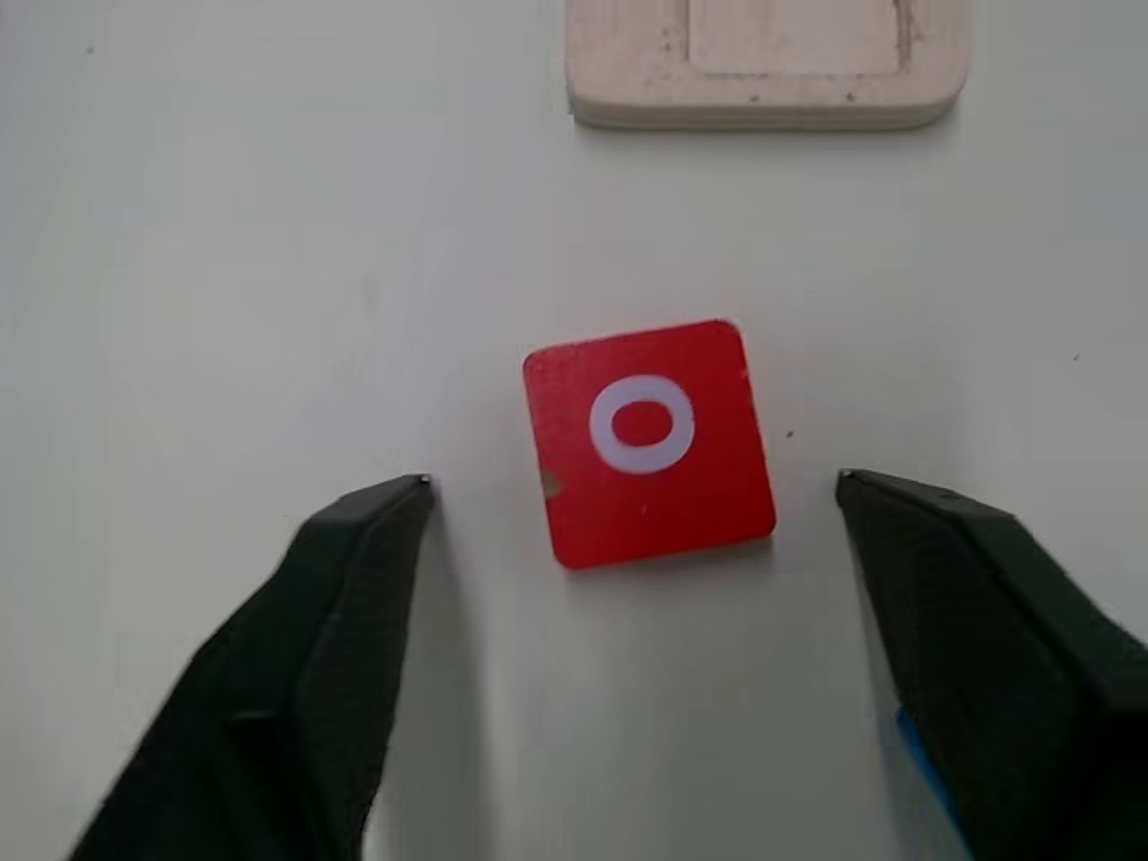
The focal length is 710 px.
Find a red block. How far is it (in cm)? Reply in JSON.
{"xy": [648, 438], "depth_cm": 9.6}
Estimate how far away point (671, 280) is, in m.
0.109
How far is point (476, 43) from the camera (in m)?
0.113
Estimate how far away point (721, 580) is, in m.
0.103
